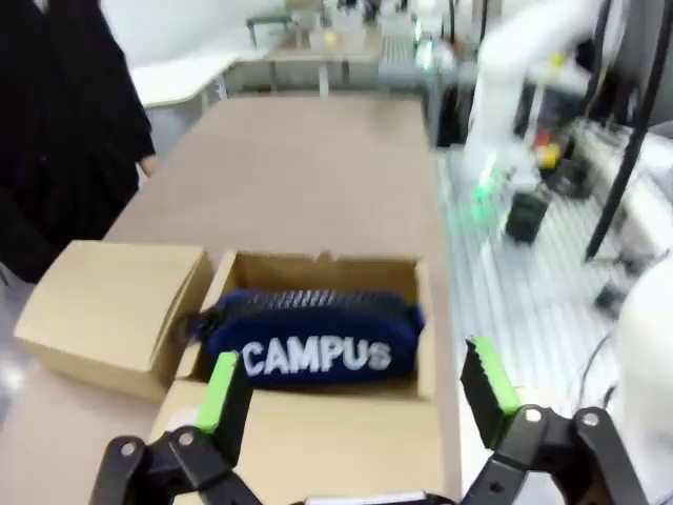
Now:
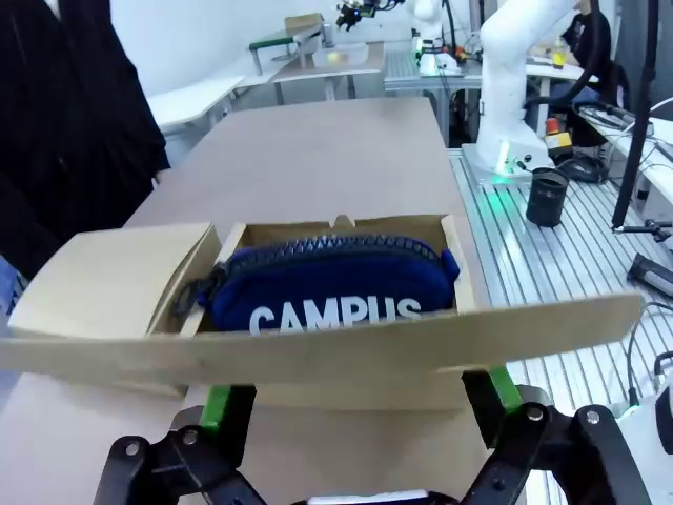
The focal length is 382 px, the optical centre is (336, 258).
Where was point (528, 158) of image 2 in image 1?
[514, 169]
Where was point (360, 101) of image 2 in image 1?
[352, 101]
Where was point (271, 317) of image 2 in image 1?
[260, 351]
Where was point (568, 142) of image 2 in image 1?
[557, 155]
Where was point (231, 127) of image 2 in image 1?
[222, 120]
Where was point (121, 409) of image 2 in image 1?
[123, 417]
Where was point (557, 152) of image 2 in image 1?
[545, 165]
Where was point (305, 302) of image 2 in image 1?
[289, 339]
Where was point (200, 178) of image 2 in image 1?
[191, 177]
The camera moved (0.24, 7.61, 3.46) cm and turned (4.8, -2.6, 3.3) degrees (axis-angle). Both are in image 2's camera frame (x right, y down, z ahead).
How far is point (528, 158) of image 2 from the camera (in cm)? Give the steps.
In image 1: (514, 169)
Lens distortion: too large to triangulate
Estimated depth ≈ 84.8 cm
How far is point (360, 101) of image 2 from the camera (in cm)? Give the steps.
In image 1: (352, 101)
Lens distortion: too large to triangulate
Estimated depth ≈ 100.3 cm
